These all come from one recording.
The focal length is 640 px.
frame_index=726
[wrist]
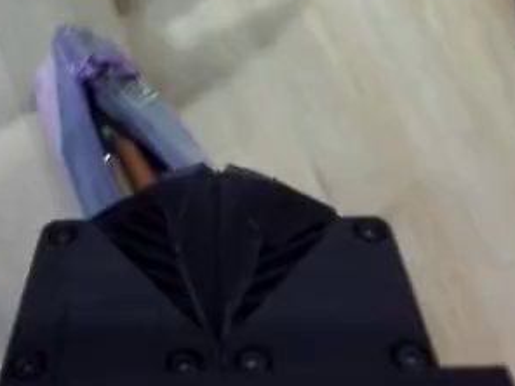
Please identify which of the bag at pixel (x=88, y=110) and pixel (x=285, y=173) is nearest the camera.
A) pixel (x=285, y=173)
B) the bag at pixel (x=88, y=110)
B)
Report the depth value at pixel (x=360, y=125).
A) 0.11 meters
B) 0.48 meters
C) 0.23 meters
B)
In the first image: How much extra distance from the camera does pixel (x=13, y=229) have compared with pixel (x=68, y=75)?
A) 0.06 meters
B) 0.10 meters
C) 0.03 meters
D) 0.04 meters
A)
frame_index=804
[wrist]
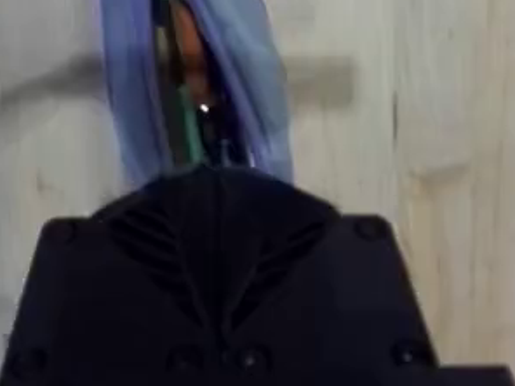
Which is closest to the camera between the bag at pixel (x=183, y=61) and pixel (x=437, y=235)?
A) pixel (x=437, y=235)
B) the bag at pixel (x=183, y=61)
B)
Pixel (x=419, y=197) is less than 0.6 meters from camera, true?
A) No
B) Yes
B)
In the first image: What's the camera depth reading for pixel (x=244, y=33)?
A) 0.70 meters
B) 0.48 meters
B)
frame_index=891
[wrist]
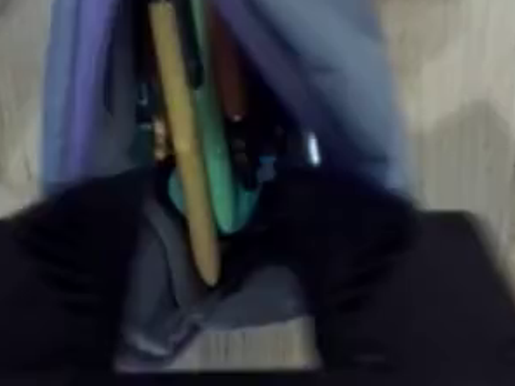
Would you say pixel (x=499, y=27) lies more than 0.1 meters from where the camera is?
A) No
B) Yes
B)
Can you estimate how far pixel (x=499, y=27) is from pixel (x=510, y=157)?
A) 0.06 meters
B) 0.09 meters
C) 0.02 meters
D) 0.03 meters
A)
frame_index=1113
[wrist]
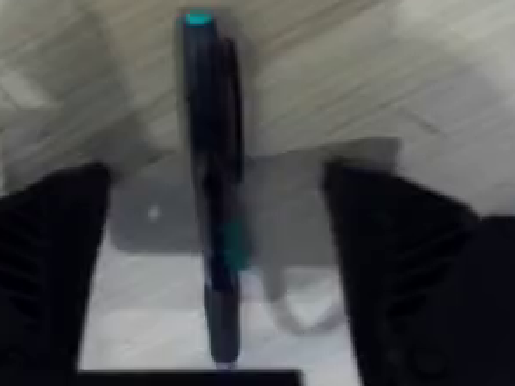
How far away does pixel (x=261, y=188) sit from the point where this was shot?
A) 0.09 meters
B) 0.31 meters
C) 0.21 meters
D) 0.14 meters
C)
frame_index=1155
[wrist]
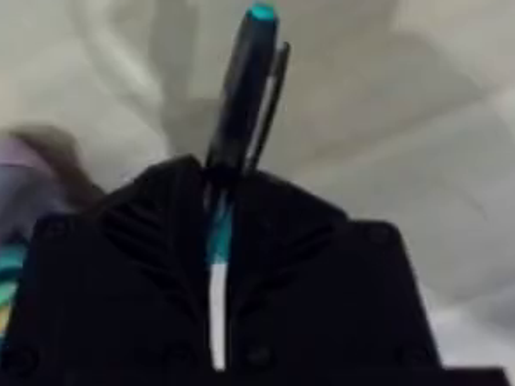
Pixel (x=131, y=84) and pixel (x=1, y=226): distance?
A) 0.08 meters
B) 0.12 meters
A)
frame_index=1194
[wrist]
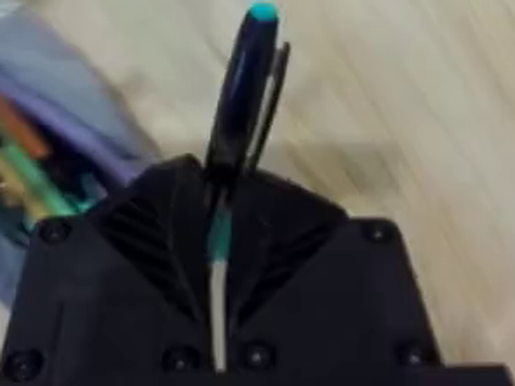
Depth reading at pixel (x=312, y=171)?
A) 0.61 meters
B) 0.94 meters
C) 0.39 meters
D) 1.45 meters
C)
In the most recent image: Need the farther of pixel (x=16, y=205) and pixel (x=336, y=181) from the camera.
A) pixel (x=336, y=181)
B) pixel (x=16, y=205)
A)
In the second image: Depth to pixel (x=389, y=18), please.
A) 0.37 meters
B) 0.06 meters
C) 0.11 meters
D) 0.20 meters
A)
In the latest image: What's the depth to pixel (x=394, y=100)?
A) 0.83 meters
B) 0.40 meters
B)
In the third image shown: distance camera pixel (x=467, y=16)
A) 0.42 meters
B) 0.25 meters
B)
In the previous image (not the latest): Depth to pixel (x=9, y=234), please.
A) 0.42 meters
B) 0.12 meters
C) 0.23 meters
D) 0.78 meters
C)
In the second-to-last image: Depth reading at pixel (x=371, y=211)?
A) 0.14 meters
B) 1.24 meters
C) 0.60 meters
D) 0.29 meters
D)
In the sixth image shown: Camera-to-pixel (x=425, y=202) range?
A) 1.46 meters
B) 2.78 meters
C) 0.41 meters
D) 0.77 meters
C)
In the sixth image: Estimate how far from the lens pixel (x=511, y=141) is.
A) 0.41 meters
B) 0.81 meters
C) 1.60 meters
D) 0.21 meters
A)
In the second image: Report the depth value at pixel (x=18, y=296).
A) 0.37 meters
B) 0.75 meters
A)
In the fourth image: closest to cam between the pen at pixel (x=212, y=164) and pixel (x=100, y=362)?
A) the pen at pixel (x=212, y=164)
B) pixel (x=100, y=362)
A)
